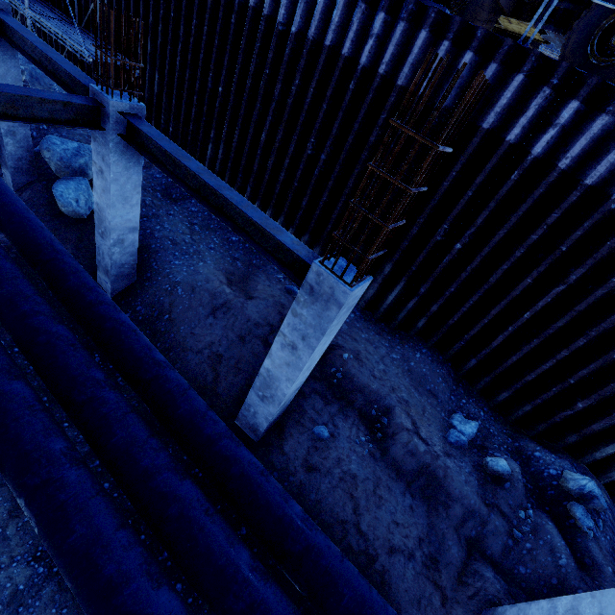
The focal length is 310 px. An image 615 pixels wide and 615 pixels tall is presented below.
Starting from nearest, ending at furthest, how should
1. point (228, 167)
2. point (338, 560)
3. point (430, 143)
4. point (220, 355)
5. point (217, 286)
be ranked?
point (430, 143) < point (338, 560) < point (220, 355) < point (217, 286) < point (228, 167)

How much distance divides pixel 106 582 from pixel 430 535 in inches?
198

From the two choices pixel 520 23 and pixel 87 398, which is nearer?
pixel 87 398

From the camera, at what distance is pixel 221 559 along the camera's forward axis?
360 cm

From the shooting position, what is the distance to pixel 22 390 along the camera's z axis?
13.5 feet

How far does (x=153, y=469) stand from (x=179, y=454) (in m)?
1.93

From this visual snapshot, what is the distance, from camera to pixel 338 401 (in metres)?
6.70

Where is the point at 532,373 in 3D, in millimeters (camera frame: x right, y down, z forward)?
(4992, 1458, 6812)

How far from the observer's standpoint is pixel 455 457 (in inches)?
242

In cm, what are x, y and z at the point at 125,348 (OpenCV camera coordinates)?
(-300, 67, 507)

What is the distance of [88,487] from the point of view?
3648mm

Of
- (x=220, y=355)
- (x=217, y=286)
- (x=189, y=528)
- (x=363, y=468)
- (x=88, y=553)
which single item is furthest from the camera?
(x=217, y=286)

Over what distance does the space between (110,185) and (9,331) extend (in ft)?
9.77

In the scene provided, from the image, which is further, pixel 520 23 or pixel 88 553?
pixel 520 23

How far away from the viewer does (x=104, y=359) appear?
700cm

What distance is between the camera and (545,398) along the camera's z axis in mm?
6844

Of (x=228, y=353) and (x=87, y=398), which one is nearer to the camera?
(x=87, y=398)

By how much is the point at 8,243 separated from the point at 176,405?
21.3ft

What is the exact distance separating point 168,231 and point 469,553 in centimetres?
1009

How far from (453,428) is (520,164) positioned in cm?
541

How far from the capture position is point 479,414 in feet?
23.6

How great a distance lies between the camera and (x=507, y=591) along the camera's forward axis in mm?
5047

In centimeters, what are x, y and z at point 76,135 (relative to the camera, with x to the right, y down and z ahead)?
(-813, -604, 1082)
